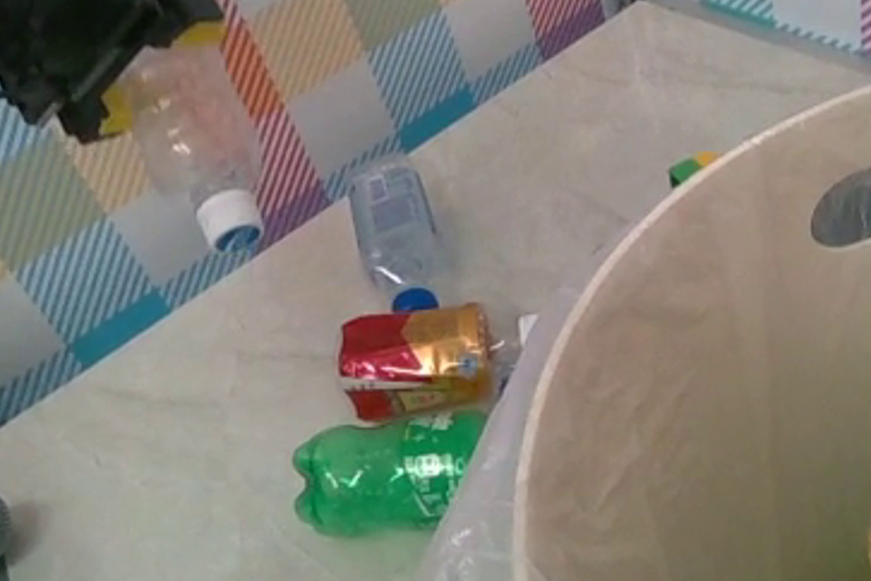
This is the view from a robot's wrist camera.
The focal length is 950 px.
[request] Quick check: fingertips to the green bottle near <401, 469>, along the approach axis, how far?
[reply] It's 0.314 m.
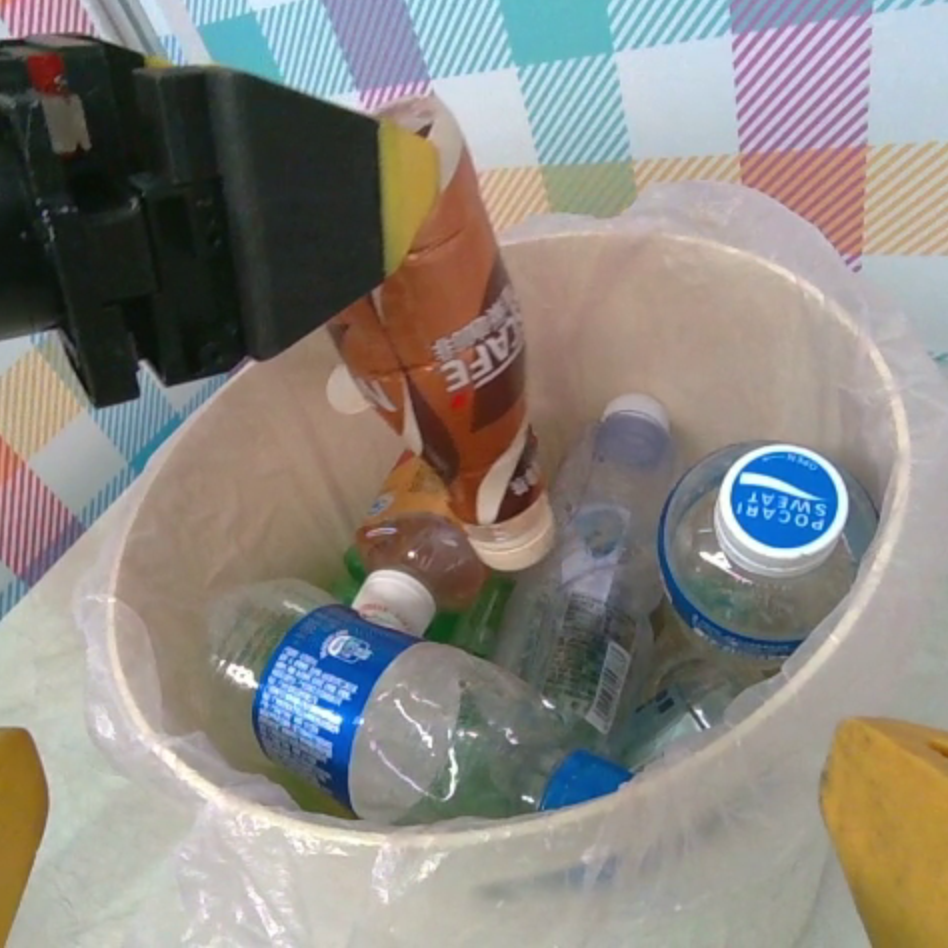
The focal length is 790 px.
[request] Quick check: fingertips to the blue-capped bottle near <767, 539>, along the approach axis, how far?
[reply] It's 0.099 m.
